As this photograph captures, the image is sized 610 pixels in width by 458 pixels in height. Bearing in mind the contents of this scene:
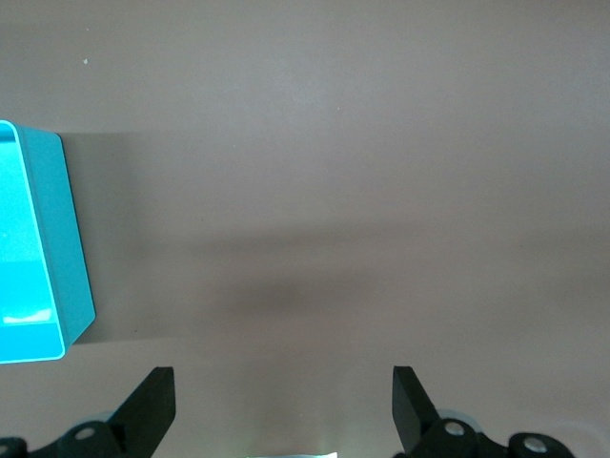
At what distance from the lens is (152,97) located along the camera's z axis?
527mm

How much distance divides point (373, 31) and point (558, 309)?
1.800 ft

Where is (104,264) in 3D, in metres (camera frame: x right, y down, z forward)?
(-0.323, 0.050, 0.582)

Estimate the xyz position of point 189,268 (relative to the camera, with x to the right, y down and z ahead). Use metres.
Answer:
(-0.189, 0.056, 0.589)

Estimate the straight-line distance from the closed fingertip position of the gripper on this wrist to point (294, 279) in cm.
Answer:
43.6

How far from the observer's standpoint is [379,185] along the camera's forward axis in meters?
0.569

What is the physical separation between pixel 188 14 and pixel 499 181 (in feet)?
1.702

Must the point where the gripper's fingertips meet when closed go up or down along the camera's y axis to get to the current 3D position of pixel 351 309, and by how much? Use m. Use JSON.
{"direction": "down", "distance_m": 0.065}

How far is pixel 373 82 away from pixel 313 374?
484 mm

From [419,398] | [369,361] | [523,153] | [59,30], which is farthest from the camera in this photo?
[369,361]

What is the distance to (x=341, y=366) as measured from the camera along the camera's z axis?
0.640 meters

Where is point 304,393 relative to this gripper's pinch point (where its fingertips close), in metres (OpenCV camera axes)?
(0.004, 0.221, 0.486)

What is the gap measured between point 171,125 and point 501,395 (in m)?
0.726

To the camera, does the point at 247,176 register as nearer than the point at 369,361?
Yes

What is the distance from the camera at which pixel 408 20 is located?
515mm

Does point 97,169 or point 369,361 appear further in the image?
point 369,361

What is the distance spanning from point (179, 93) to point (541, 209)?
0.585 metres

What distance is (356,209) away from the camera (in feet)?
1.891

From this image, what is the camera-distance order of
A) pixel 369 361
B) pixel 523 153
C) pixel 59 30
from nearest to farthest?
pixel 59 30
pixel 523 153
pixel 369 361

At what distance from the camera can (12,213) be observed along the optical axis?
552 mm

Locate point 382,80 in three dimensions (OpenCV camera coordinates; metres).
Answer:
(0.108, -0.221, 0.533)

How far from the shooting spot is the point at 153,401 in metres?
0.130

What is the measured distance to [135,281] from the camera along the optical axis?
1.938 feet

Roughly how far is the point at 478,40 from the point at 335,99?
0.727 ft

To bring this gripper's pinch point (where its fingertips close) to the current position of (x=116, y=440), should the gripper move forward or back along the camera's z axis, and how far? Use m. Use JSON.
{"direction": "back", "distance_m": 0.058}

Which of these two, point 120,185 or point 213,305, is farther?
point 213,305

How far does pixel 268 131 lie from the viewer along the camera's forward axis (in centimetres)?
54.4
